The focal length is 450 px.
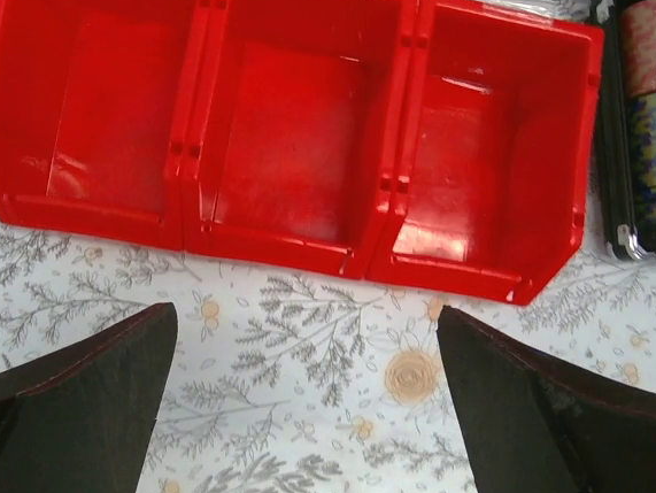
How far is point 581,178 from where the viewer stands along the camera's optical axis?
27.9 cm

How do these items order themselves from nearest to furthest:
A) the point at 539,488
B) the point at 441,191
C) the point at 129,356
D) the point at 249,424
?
the point at 539,488 < the point at 129,356 < the point at 249,424 < the point at 441,191

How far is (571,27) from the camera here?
0.285 metres

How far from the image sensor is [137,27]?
33.3 cm

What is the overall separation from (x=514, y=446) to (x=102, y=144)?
12.91 inches

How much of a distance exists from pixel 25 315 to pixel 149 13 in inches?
9.24

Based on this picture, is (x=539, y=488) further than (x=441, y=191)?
No

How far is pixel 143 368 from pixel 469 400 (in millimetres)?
89

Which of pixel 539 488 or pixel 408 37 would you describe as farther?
pixel 408 37

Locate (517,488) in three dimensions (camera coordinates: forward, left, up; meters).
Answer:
(0.093, -0.040, -0.051)

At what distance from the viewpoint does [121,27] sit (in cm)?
33.2

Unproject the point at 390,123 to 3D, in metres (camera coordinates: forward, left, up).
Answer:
(0.268, -0.036, 0.072)

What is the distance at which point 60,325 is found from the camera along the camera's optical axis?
1.019ft

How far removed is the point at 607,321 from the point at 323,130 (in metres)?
0.269

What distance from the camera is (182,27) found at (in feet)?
1.100

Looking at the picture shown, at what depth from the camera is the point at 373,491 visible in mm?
327

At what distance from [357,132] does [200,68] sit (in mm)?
131

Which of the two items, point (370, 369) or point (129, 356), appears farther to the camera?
point (370, 369)

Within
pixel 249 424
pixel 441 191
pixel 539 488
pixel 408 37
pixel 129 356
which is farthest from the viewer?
pixel 441 191

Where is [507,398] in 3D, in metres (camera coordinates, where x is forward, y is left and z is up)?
(0.099, -0.040, -0.033)

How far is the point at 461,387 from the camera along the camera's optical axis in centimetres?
12.8

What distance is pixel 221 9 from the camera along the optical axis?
26.3cm
